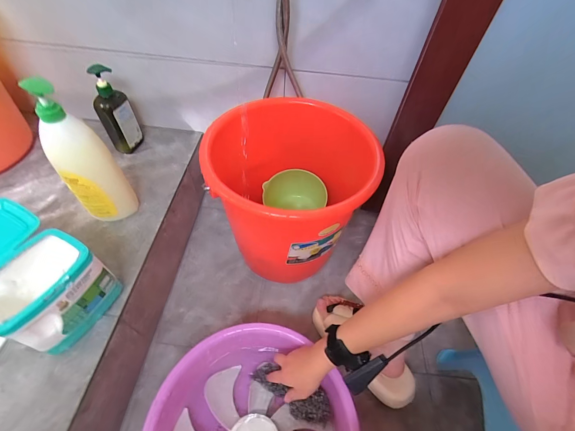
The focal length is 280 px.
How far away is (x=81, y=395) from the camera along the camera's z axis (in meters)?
0.430

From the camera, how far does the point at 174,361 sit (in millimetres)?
625

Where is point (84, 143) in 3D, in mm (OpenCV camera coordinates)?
(-350, -123, 488)

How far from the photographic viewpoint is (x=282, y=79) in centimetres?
65.4

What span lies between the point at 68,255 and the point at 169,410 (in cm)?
33.8

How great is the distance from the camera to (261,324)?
0.564 m

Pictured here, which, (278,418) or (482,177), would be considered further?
(278,418)

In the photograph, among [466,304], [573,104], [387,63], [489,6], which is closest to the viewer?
[466,304]

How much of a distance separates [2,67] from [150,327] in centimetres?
69.2

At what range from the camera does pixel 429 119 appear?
0.604 meters

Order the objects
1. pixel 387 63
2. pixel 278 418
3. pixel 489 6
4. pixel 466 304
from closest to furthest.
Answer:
1. pixel 466 304
2. pixel 489 6
3. pixel 278 418
4. pixel 387 63

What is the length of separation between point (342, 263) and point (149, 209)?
511 mm

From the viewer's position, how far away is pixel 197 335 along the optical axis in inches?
26.04

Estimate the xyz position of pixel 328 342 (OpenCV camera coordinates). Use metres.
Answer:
(0.062, 0.194, 0.432)

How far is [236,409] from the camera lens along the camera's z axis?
57.2 cm

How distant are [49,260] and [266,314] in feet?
1.462

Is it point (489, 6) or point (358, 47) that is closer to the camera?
point (489, 6)

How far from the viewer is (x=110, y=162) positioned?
1.758 ft

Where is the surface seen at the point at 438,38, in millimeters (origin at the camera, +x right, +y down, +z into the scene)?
(255, -298, 477)

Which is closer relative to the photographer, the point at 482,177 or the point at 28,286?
the point at 482,177

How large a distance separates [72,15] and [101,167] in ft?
1.346

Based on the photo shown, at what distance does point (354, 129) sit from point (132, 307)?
23.38 inches

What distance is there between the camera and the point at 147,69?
0.671 metres
